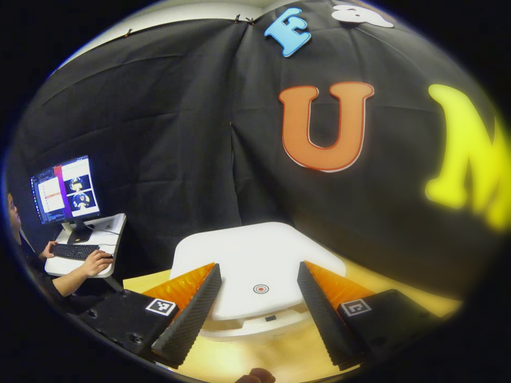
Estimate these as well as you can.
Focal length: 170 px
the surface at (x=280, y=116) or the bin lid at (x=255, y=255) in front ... bin lid at (x=255, y=255)
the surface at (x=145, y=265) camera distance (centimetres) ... 89
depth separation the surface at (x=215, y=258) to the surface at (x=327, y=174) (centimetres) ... 22
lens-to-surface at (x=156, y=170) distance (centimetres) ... 69
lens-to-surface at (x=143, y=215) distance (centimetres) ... 76
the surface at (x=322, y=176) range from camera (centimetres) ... 43
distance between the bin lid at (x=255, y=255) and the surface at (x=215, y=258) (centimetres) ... 5
